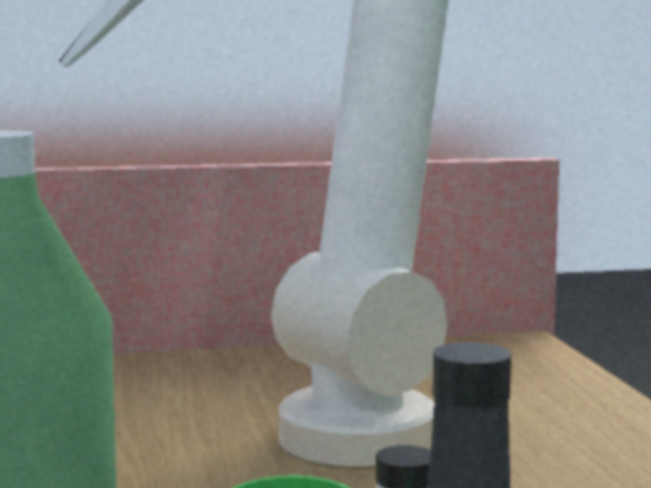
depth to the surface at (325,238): 99.5 centimeters
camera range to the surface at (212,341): 133.9 centimeters
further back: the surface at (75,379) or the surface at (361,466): The surface at (361,466)
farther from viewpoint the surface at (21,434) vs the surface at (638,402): The surface at (638,402)
